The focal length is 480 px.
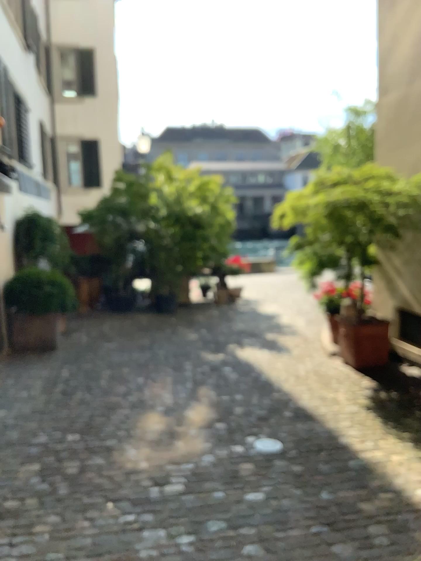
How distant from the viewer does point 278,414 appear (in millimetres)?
4047

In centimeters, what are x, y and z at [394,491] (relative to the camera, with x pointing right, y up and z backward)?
(107, -124, -278)

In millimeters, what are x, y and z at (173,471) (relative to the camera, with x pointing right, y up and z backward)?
(-243, -1225, -3029)

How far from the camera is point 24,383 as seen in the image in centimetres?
494

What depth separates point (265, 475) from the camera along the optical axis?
2955mm

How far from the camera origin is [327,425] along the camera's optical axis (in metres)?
3.76

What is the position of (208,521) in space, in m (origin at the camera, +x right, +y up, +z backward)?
(-0.02, -1.26, -2.46)

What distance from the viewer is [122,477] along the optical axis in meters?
2.94

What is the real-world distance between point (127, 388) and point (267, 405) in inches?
57.7

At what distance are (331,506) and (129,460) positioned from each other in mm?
1339

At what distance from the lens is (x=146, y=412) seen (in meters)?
4.13

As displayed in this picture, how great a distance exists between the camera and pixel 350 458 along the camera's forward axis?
319 cm

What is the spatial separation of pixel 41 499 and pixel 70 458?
52cm

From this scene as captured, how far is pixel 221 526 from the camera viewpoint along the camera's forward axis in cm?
242

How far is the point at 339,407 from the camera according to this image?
13.5ft
